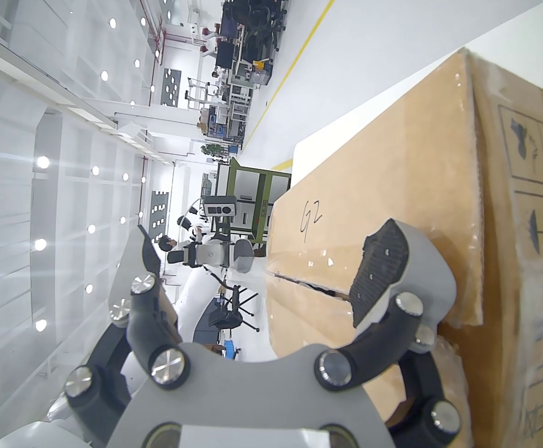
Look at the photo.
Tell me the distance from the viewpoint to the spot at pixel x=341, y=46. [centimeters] Approx. 172.9 centimeters.
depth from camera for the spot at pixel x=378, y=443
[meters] Approx. 0.043 meters.
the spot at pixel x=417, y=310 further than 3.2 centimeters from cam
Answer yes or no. Yes.
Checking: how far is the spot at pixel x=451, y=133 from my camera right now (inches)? Approx. 3.3 inches.
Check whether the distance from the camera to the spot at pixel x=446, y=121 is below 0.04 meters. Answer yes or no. No.
